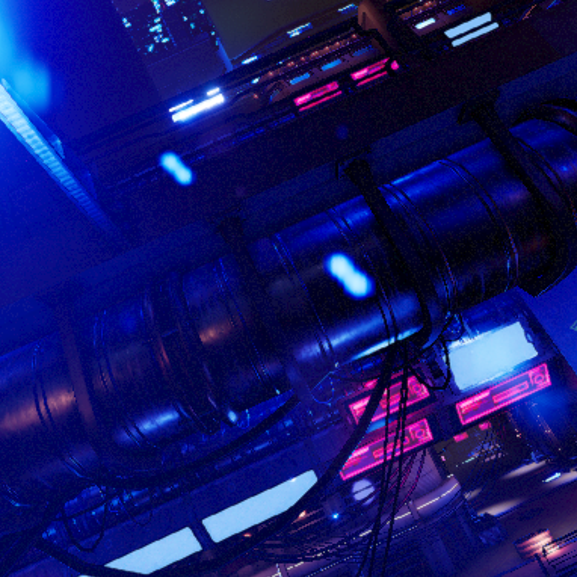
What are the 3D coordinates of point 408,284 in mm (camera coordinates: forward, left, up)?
(5101, -1210, 79)

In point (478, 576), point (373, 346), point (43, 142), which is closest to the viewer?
point (43, 142)

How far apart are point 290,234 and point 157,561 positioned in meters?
18.4

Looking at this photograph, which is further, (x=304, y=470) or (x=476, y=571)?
(x=476, y=571)

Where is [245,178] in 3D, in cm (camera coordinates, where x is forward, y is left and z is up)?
(508, 47, 120)

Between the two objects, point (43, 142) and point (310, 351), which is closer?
point (43, 142)

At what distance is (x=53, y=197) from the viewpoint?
1865 inches

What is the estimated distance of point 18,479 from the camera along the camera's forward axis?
198 inches

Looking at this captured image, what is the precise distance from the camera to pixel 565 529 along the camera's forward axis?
35246 millimetres

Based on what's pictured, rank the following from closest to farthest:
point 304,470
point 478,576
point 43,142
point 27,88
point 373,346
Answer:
point 43,142 < point 373,346 < point 304,470 < point 478,576 < point 27,88

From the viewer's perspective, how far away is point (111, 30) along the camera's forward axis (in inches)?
2423

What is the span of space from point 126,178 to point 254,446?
46.1 meters

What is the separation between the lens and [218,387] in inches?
200

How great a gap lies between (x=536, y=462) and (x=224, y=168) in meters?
64.9

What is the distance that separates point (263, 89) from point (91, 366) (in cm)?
7008

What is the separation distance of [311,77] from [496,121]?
66.6 meters

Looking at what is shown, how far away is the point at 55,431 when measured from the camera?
4946 millimetres

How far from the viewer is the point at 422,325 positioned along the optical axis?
18.2 ft

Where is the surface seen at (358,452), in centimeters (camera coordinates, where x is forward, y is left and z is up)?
(1953, -254, -592)

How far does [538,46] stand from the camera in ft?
17.1

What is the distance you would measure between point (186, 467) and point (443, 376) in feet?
50.0

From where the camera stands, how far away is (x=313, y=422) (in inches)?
789

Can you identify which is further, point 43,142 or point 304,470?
point 304,470
